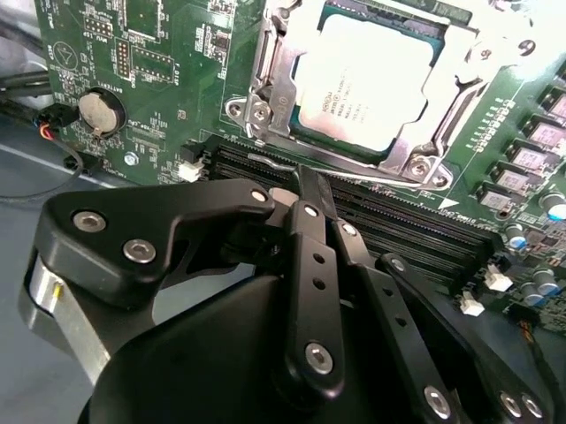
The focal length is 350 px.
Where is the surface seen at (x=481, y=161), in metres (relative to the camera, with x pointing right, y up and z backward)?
(0.081, 0.020, -0.142)

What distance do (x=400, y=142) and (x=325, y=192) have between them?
0.117ft

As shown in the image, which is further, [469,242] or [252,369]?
[469,242]

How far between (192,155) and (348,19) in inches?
3.23

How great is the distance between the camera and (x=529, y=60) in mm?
117

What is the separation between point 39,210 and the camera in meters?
0.170

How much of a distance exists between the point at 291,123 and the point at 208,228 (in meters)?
0.067

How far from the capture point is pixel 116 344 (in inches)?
2.59

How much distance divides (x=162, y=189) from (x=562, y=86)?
0.447 ft

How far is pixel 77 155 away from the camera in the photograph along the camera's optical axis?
17.7 cm

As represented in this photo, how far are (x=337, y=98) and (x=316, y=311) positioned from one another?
8.8cm

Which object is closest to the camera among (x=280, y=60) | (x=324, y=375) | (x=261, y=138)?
(x=324, y=375)

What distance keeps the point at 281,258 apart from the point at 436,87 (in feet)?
0.270

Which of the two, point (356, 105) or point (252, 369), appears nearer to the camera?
point (252, 369)

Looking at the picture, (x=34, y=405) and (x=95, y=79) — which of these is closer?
(x=34, y=405)

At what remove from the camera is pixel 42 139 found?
0.208 m

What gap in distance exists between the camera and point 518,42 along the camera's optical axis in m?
0.114

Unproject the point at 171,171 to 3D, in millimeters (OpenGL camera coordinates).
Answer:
(-59, 20, -187)

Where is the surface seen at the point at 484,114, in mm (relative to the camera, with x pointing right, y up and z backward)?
(76, 36, -131)

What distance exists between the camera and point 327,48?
0.125 m

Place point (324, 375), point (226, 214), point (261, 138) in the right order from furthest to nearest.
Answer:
point (261, 138) > point (226, 214) > point (324, 375)

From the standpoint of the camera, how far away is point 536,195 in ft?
0.473

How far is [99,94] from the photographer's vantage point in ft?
0.535
